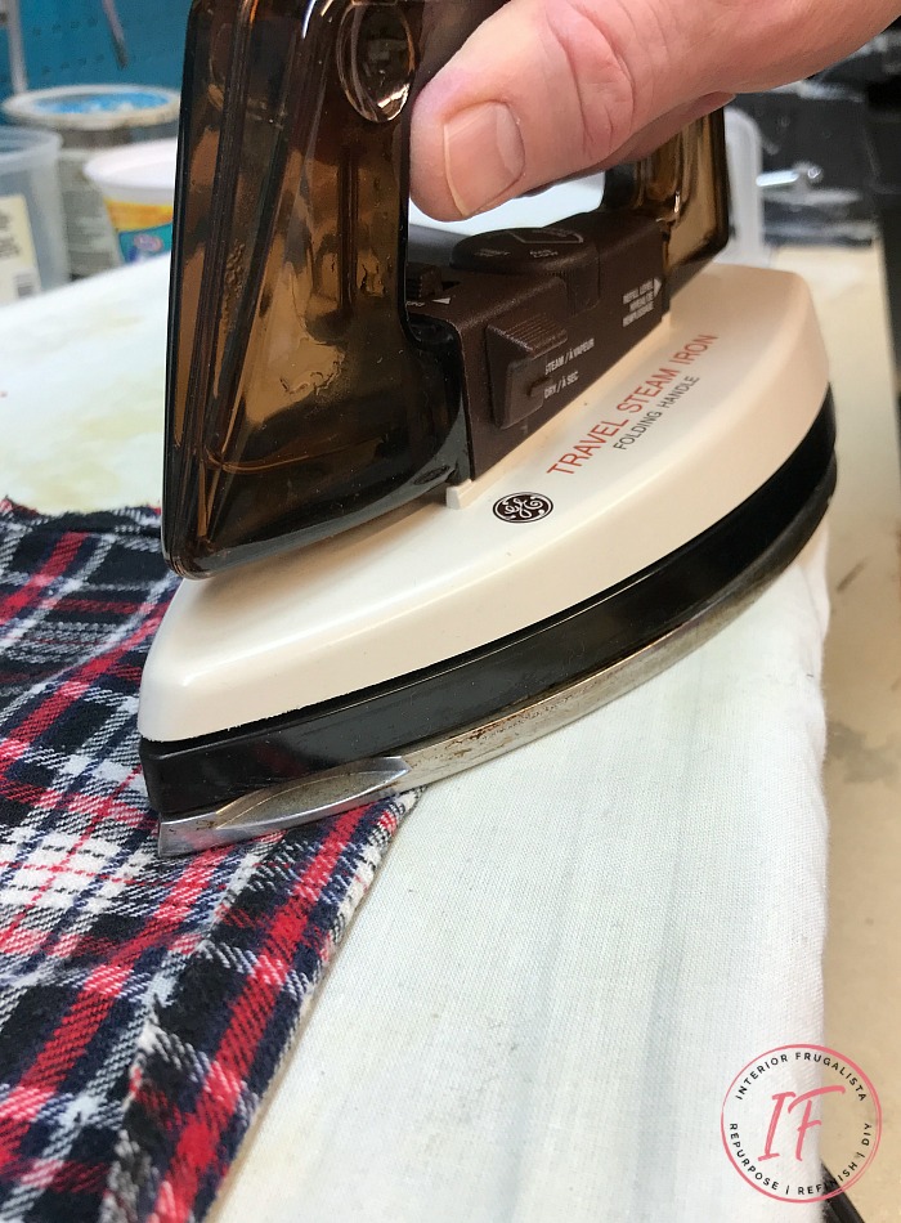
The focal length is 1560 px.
Of the pair the point at (x=72, y=1047) and the point at (x=252, y=599), the one farther out is the point at (x=252, y=599).
The chrome edge of iron at (x=509, y=721) lies at roughly 12.0 inches from the camera.
The camera depth at the point at (x=381, y=54) is 10.8 inches.
Measured from the camera, the point at (x=301, y=605) is 11.4 inches away.
